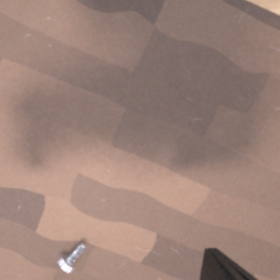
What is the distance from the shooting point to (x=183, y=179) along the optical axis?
207 millimetres

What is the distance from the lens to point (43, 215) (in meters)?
0.187

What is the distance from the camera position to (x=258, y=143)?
0.703ft

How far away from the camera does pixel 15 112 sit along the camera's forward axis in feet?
0.562

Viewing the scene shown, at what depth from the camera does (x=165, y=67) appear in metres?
0.190

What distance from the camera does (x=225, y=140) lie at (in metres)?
0.208

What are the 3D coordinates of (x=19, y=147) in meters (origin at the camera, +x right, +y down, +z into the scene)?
(-0.087, 0.005, 0.175)

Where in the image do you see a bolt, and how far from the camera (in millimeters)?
[69, 259], 189 millimeters

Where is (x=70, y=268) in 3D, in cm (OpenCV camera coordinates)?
(-5.3, 9.9, 18.5)

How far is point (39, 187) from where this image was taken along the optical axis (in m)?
0.183

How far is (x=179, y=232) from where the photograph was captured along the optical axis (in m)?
0.215
